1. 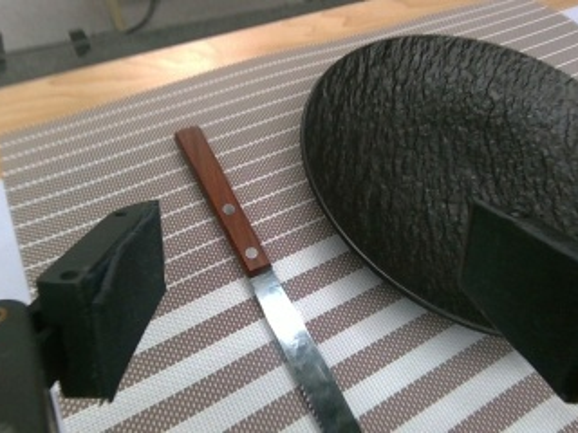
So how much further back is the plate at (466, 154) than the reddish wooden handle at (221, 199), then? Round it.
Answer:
4 cm
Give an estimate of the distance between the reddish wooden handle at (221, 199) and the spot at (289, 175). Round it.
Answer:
5 cm
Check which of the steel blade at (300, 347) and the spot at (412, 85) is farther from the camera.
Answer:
The spot at (412, 85)
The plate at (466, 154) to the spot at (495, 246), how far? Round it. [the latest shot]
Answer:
17 cm
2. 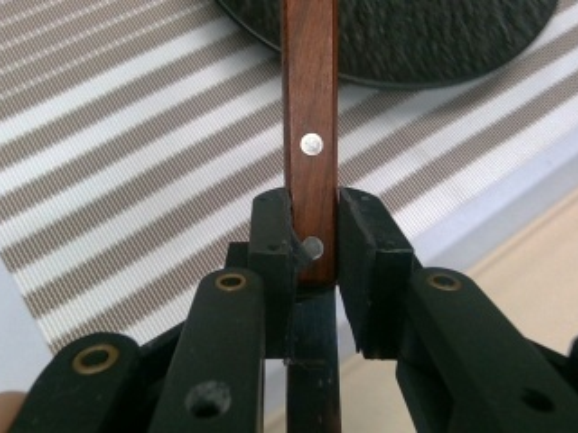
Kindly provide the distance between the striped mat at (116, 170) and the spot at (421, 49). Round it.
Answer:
16 cm
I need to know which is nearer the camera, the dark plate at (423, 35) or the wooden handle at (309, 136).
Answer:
The wooden handle
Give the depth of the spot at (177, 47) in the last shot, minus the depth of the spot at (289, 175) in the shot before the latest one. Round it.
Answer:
-3 cm
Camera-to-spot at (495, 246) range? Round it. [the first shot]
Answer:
9 cm
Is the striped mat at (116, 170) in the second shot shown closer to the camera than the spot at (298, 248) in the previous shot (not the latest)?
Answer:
Yes
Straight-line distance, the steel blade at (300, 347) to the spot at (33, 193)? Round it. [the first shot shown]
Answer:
16 cm
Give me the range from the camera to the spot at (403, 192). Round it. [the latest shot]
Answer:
19 cm
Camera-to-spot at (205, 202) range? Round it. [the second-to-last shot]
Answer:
21 cm
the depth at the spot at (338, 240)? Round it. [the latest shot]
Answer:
10 cm
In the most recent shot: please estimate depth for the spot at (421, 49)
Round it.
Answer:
20 cm
